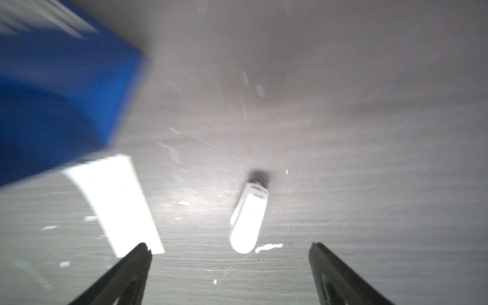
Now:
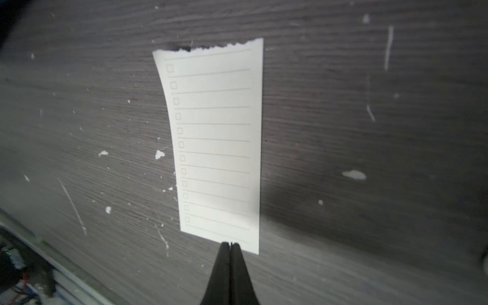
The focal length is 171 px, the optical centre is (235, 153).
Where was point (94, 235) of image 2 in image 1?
[58, 286]
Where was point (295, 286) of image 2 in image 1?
[184, 260]
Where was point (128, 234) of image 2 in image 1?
[85, 274]
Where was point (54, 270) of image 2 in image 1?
out of view
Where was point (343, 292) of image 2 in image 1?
[201, 253]
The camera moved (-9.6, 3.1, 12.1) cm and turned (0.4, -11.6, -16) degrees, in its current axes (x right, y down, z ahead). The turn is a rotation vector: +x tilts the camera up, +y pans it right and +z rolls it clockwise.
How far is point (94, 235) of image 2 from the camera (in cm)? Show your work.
Same point in image 1: (58, 286)
Lens distortion: small, but non-square pixels can throw off triangulation
Estimated depth ≈ 21.3 cm
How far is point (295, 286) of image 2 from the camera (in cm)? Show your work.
Same point in image 1: (184, 260)
Lens distortion: small, but non-square pixels can throw off triangulation
Estimated depth ≈ 11.7 cm
